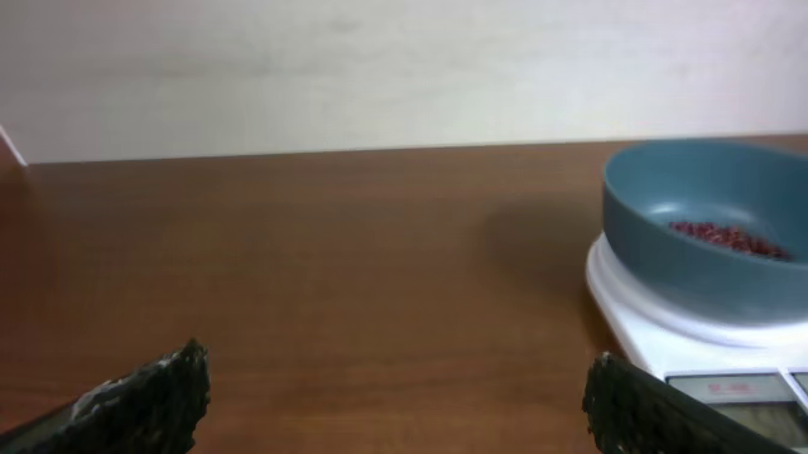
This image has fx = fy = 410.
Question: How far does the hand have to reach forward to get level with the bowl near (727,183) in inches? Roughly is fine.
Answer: The approach depth from the fingertips to the bowl is about 9 inches.

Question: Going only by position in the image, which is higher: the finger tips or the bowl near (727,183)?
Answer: The bowl near (727,183) is higher in the image.

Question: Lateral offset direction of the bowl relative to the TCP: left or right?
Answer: Aligning the TCP with the bowl requires a shift to the right.

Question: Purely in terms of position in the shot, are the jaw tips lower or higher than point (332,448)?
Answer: In the shot, the jaw tips appear higher than point (332,448).

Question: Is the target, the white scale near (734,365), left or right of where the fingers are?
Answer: In the photo, the white scale is found to the right of the gripper.

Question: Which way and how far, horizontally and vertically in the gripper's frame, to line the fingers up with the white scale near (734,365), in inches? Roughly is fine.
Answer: The alignment correction needed for the white scale near (734,365) in gripper coordinates is 8 inches to the right and 4 inches down.

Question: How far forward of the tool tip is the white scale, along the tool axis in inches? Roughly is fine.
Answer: In the gripper's forward direction, the gap from the tips to the white scale measures 4 inches.

